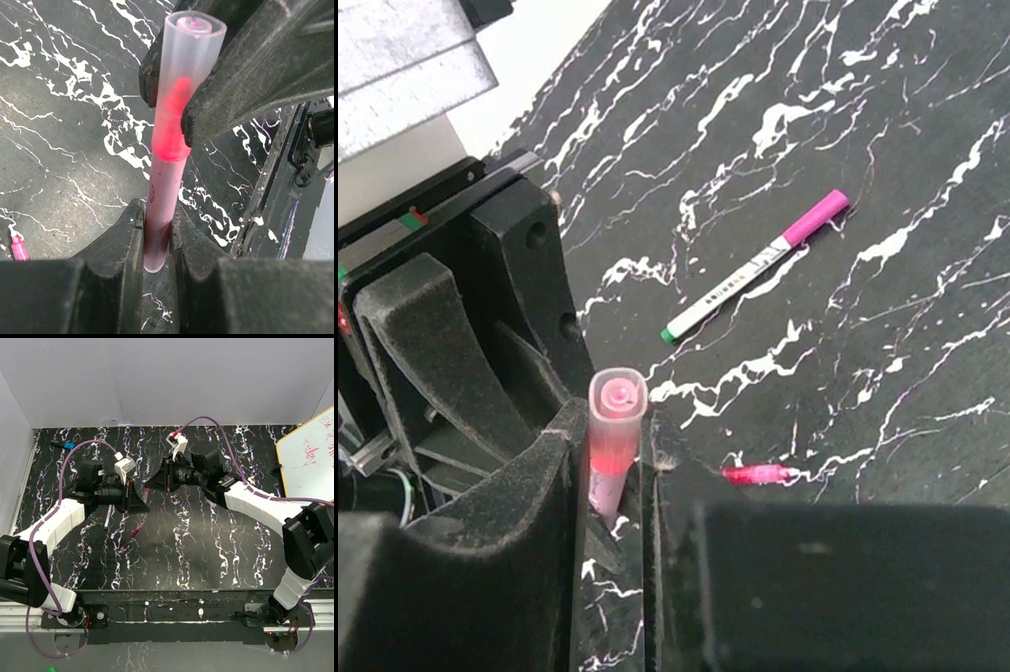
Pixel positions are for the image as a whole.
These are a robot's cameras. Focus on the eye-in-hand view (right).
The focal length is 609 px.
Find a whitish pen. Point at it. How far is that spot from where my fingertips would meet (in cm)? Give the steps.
Where the fingertips would meet: at (615, 414), depth: about 14.9 cm
Whitish pen: at (738, 278), depth: about 37.9 cm
Ahead = object depth - fingertip depth = 37.9 - 14.9 = 23.0 cm
Right of the fingertips: about 6.5 cm
Down from the fingertips: about -5.8 cm
Distance = sqrt(ahead^2 + right^2 + down^2) = sqrt(23.0^2 + 6.5^2 + (-5.8)^2) = 24.6 cm
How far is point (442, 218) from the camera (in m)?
0.154
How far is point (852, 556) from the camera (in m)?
0.032
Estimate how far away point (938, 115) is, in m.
0.340
